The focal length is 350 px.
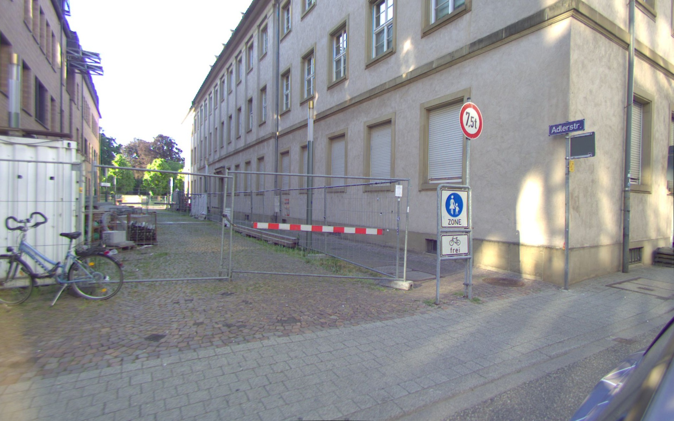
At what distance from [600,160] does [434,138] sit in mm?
3807

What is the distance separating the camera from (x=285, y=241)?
38.3ft

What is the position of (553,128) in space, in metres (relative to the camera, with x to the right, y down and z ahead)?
(4.12, -1.39, 6.51)

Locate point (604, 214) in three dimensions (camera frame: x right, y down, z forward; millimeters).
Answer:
(5751, 165, 7377)

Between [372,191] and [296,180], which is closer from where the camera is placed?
[372,191]

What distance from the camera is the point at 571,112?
21.3ft

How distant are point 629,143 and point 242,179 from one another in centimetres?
2159

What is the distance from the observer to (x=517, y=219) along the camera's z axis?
7.46m

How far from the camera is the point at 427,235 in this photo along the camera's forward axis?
9704mm

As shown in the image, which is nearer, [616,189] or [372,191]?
[616,189]

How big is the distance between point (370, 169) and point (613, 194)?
6.76 meters

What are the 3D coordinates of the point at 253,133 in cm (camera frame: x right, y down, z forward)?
(-514, -456, 2269)

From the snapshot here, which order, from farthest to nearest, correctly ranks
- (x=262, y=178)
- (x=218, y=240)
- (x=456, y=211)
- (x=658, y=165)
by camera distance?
(x=262, y=178) → (x=218, y=240) → (x=658, y=165) → (x=456, y=211)

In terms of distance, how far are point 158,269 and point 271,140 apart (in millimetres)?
13542

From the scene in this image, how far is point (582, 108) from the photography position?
6.72m

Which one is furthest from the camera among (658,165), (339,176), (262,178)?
(262,178)

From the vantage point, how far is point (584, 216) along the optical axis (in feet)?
22.5

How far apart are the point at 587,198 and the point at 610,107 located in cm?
211

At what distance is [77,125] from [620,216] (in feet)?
122

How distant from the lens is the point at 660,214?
9.09 meters

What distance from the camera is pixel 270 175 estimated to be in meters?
19.9

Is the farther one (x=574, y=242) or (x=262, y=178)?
(x=262, y=178)

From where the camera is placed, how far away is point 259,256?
9.05 meters
